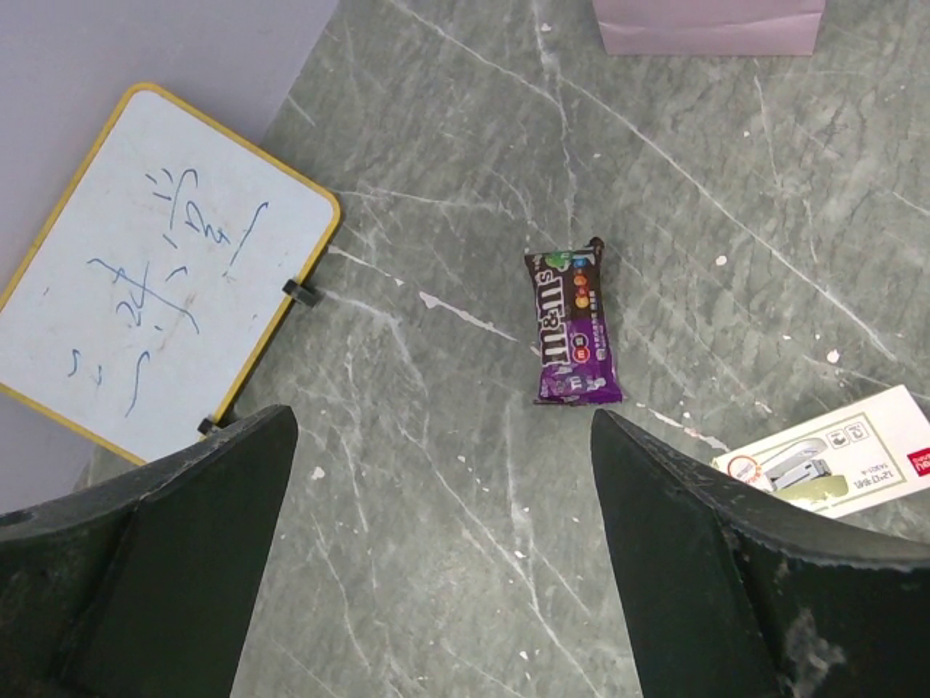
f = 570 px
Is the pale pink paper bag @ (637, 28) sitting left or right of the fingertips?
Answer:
The pale pink paper bag @ (637, 28)? right.
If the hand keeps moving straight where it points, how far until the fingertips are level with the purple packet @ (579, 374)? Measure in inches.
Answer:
Roughly 6.6 in ahead of the tips.
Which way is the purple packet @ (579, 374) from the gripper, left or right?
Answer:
Right, I think.
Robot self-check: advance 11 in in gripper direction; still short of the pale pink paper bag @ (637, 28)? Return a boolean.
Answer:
True
